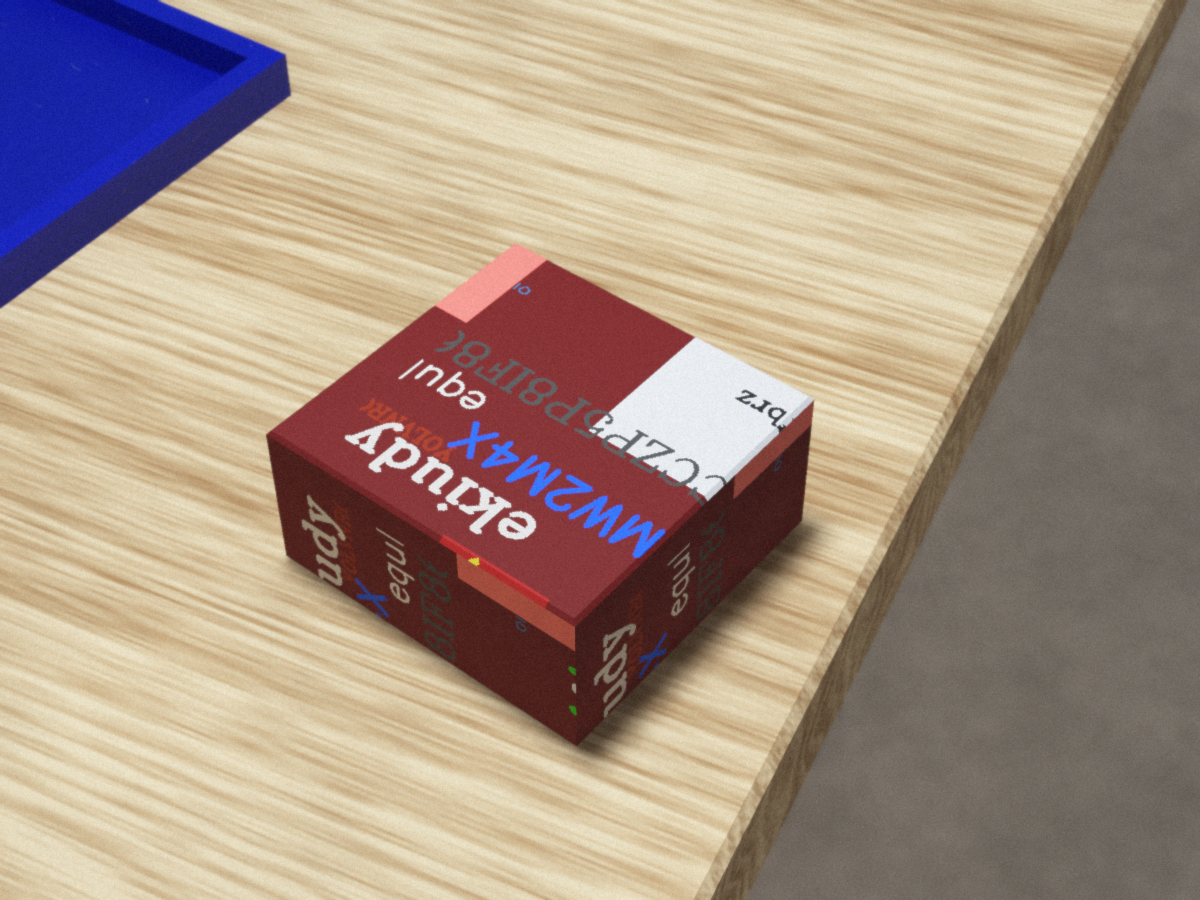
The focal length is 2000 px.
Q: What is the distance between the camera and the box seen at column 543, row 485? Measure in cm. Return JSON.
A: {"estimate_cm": 33.4}
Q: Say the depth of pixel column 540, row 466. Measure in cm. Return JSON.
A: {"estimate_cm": 33.7}
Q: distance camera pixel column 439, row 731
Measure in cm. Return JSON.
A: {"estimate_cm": 33.9}
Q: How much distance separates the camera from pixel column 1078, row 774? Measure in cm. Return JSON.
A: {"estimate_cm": 126.2}
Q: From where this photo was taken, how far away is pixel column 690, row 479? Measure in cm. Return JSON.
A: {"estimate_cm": 33.5}
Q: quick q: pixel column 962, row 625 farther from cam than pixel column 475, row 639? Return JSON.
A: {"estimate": true}
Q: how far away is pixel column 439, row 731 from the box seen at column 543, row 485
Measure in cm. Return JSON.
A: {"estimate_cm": 4.6}
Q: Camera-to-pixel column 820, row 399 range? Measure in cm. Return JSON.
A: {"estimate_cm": 39.6}
